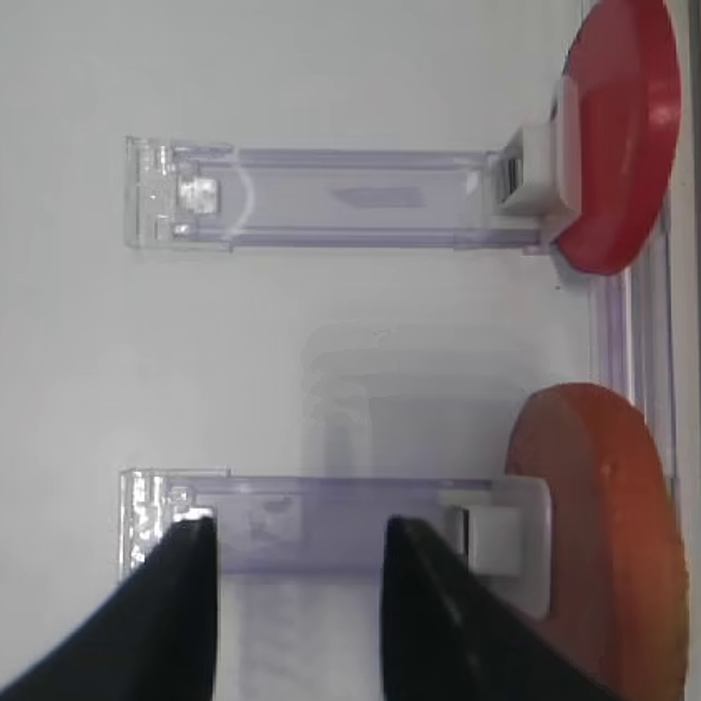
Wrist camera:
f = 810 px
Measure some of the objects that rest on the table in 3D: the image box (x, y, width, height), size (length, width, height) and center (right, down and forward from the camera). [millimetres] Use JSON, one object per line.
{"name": "clear plastic holder", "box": [125, 78, 456, 171], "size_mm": [145, 41, 45], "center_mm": [-4, -59, 269]}

